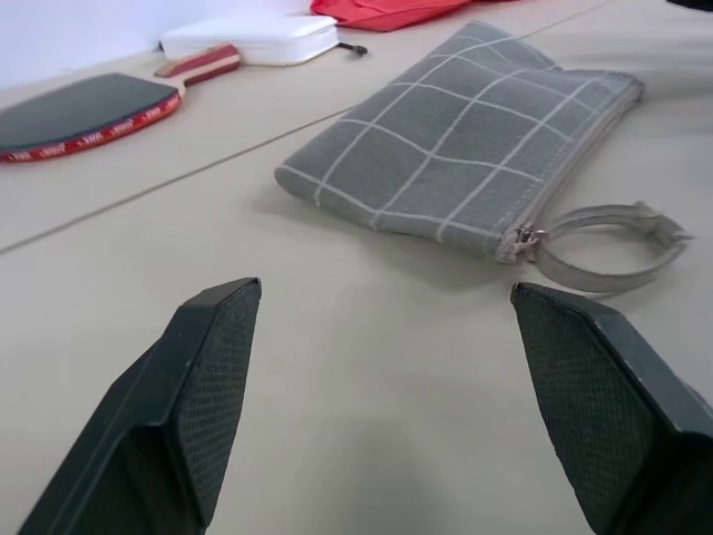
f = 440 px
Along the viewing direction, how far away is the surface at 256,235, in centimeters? Approx. 20.5 centimeters.
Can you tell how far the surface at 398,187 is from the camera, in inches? Approx. 7.7 inches.
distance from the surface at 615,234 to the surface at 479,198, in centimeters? Approx. 5.5 centimeters.
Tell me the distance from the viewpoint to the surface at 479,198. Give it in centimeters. Approx. 17.3 centimeters.
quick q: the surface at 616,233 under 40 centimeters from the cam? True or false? True.
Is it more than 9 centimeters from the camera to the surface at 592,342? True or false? False.
